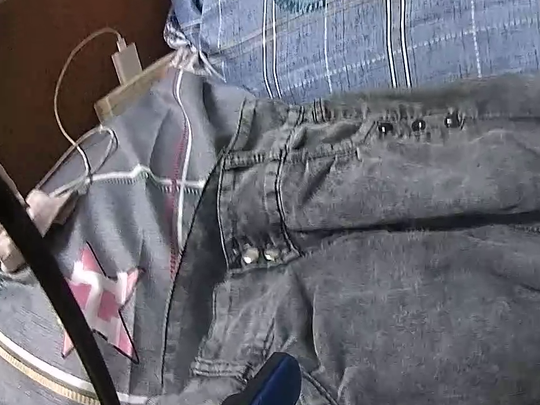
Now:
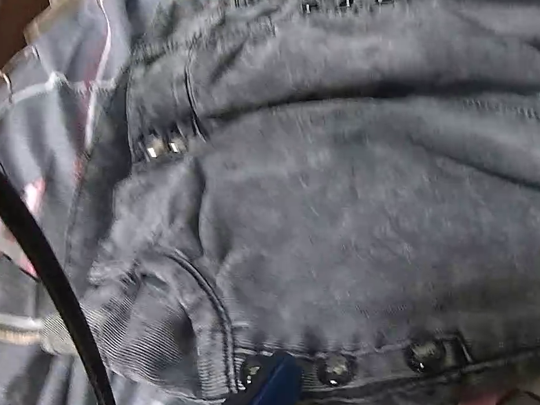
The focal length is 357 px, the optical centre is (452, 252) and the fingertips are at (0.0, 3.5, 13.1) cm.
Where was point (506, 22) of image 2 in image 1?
out of view
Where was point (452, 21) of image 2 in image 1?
[517, 152]
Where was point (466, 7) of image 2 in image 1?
[526, 130]
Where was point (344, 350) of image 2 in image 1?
out of view
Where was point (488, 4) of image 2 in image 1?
out of view
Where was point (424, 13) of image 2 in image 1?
[492, 143]
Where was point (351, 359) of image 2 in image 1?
out of view
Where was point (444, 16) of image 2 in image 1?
[509, 147]
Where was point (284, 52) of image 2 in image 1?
[372, 181]
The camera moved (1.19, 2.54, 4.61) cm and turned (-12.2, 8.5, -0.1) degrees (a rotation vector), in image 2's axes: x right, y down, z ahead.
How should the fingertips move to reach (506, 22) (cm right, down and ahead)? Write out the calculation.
Match in image 1: out of view, so can't triangulate
Depth ≈ 24.9 cm
Right of the camera ≈ 4.5 cm
Down from the camera ≈ -19.1 cm
From the fingertips = (right, down, depth) − fingertips = (4.5, -19.1, 24.9) − (0.0, 3.5, 13.1) = (4.5, -22.6, 11.8) cm
If I closed now, would that point be between the fingertips? no
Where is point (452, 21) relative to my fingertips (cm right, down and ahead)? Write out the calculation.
Match in image 1: (517, 152)
Lens distortion: too large to triangulate
Depth ≈ 24.6 cm
Right of the camera ≈ 0.1 cm
Down from the camera ≈ -18.8 cm
From the fingertips = (right, down, depth) − fingertips = (0.1, -18.8, 24.6) − (0.0, 3.5, 13.1) = (0.1, -22.3, 11.5) cm
If I closed now, would that point be between the fingertips? no
